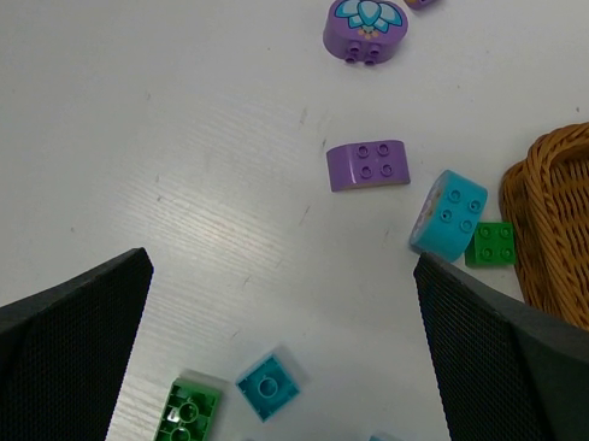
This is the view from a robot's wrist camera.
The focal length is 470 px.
If this image were spun half a turn, would the gripper appear right of the purple brick near (364, 164)? Answer: Yes.
Should a gripper that must stay clear of the rounded teal lego near (443, 229) avoid moving right from the green lego near (193, 401), as seen by the camera? Answer: Yes.
Which way should the wrist shift in the image, left or right, to go from hovering above the green lego near (193, 401) to hovering above the rounded teal lego near (443, 229)? Answer: Right.
Sweeping upward from the bottom border of the picture, would the rounded teal lego near (443, 229) be reached after the green lego near (193, 401)? Answer: Yes.
Is the purple brick near (364, 164) inside a full-height crop that spans from the image's right edge to the gripper? Answer: Yes.
